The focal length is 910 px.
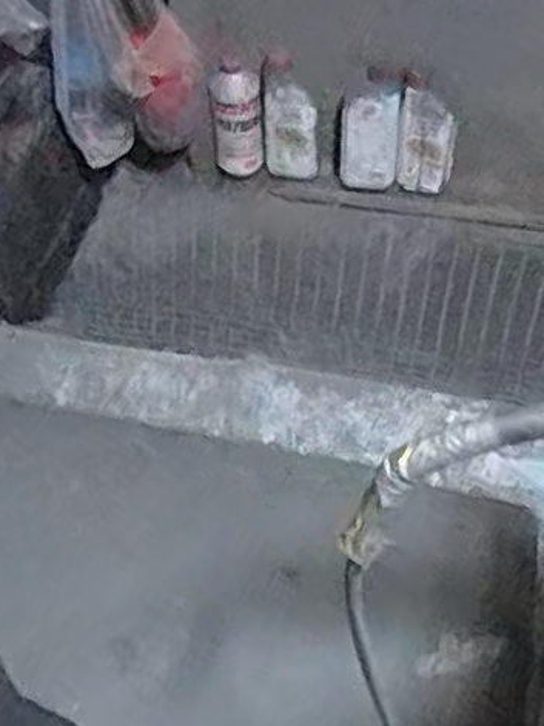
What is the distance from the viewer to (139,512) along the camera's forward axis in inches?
50.26

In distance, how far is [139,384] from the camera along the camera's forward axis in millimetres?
1361

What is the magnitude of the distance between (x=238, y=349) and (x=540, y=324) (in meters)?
0.465

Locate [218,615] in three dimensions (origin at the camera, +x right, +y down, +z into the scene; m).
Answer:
(-0.065, 0.311, 1.192)

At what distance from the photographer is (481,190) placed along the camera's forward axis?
1447 millimetres

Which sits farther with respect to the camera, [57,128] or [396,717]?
[57,128]

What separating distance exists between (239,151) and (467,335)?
0.478 meters

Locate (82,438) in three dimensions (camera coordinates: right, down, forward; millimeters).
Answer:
(-267, 103, 1336)

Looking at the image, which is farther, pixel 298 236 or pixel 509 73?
pixel 298 236

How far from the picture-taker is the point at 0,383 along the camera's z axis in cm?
137.6

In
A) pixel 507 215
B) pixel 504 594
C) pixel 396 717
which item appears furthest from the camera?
pixel 507 215

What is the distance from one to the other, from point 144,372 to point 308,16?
58.3 centimetres

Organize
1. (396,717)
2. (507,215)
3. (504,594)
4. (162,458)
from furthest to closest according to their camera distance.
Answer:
(507,215) > (162,458) > (504,594) > (396,717)

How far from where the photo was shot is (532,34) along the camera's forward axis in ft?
4.282

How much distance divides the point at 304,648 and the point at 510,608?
258mm

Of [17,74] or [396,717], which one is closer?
[396,717]

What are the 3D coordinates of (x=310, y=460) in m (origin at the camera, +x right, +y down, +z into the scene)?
(0.054, 0.132, 1.294)

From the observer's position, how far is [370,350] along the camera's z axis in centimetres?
139.9

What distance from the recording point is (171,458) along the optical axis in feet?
4.299

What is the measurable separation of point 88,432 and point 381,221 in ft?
1.856

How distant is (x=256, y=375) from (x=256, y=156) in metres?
0.376

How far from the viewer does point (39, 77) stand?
1307mm

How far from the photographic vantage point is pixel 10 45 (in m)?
1.288
